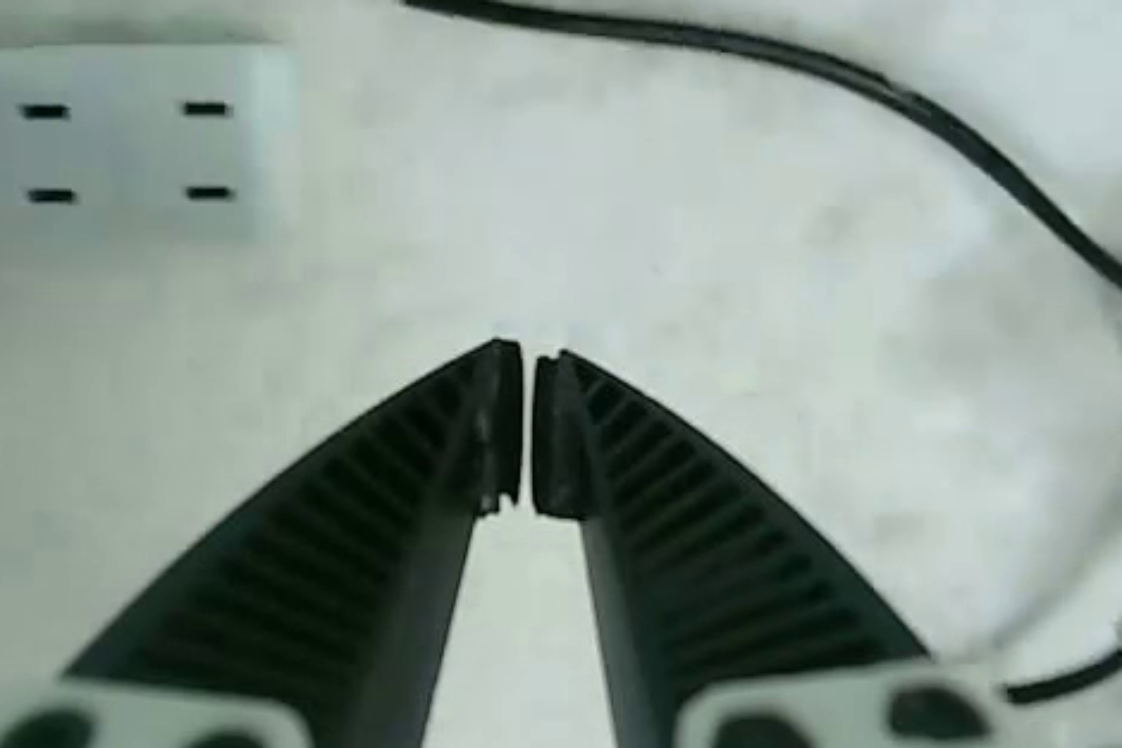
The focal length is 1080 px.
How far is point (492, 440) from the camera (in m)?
0.131
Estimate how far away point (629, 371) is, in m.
0.201
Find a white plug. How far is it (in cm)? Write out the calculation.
Location: (60, 137)
Opposite edges: (97, 46), (97, 233)
Span in the image = 233 − 46 = 187 px
Actual span ≈ 3.2 cm
Distance from the camera = focal length × actual span / span in the image = 1080 × 3.2 / 187 = 18.5 cm
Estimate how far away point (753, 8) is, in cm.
18.1
